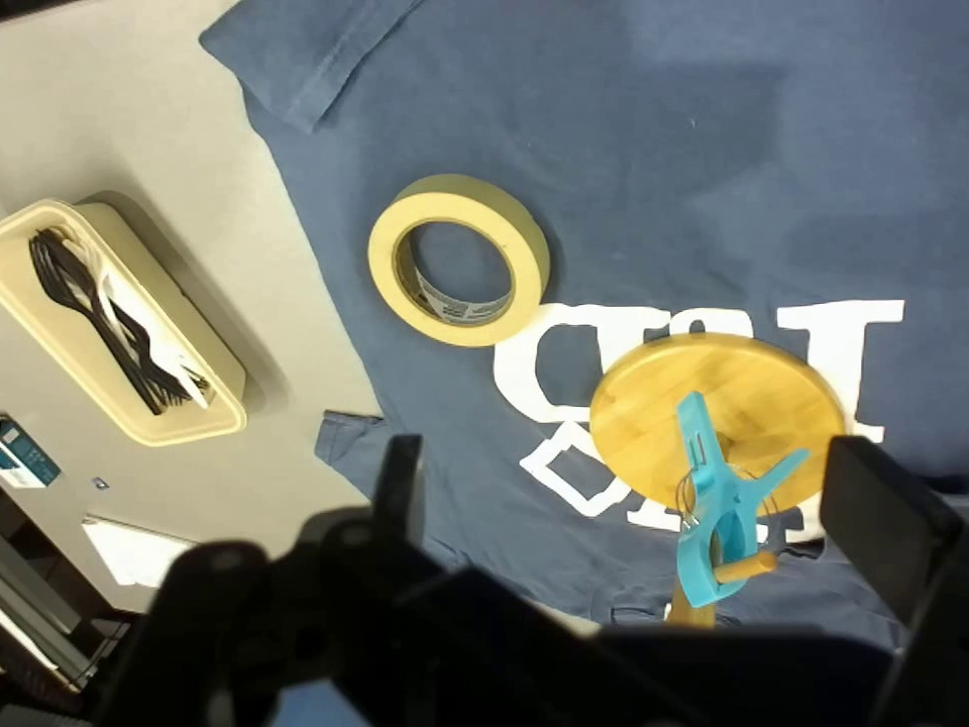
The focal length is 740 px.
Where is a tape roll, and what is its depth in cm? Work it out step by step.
Location: (448, 198)
Opposite edges: (385, 210), (535, 310)
Apparent span = sqrt((535 - 385)^2 + (310 - 210)^2) = 180 px
Actual span: about 11.1 cm
Depth = focal length * actual span / apparent span = 740 * 11.1 / 180 = 45.6 cm
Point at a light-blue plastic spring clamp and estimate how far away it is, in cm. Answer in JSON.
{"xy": [731, 496], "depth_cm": 43.1}
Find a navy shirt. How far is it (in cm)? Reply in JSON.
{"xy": [812, 175], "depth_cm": 37.8}
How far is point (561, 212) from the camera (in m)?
0.438
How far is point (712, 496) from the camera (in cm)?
43.4
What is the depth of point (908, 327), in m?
0.419
